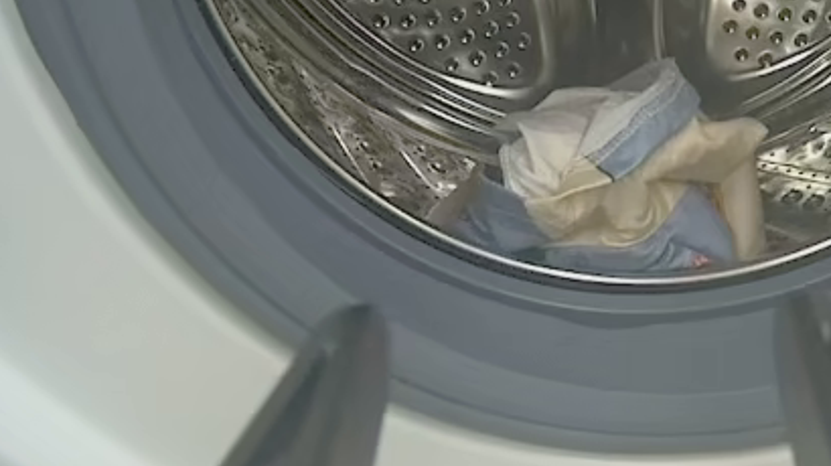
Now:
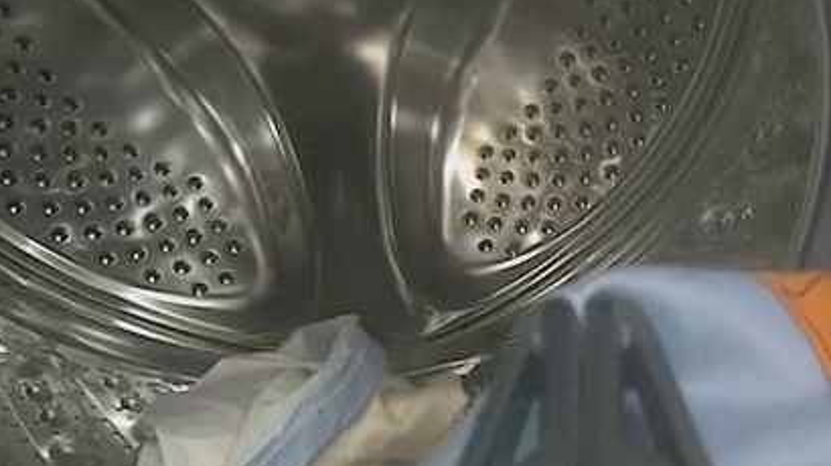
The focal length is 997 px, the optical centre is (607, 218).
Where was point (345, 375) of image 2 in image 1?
[672, 93]
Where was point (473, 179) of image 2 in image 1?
out of view
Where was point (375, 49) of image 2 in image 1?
out of view
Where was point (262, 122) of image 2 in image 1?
out of view
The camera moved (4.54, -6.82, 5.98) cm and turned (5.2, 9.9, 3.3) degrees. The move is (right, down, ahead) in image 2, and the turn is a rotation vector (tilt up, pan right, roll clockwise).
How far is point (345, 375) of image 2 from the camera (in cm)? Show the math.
In image 1: (672, 93)
Lens distortion: small
Corrected for the turn = (672, 93) rotated by (-5.2, -9.9, -3.3) degrees = (495, 185)
Shift in y = 185 - 375 = -190 px
Pixels from centre = 185 - 218 = -33 px
Depth = (focal length · move down - pixels from centre · move ahead) / shift = (997 · (-6.82) - (-33) · 5.98) / (-190) = (-6799.54 - (-197.34)) / (-190) = -6602.2 / (-190) = 34.7 cm
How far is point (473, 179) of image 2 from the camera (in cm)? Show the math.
In image 1: out of view, so can't triangulate
Depth by eye ≈ 59.3 cm
